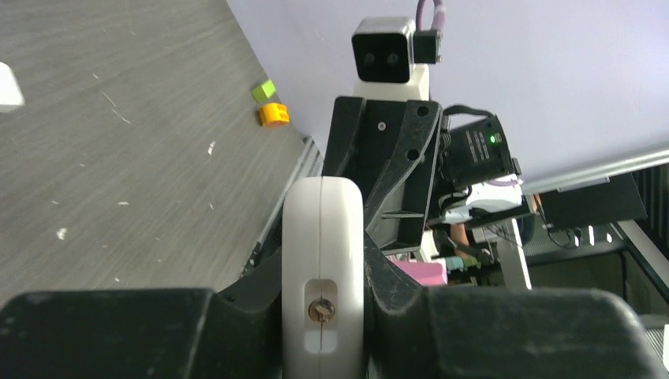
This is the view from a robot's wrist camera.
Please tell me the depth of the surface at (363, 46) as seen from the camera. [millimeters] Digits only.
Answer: 245
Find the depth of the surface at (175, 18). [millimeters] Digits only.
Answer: 497
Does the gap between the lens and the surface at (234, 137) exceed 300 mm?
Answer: Yes.
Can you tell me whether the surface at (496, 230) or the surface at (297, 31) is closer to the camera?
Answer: surface at (297, 31)
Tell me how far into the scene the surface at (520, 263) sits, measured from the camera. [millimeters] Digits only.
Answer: 973
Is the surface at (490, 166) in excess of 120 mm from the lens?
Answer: Yes.
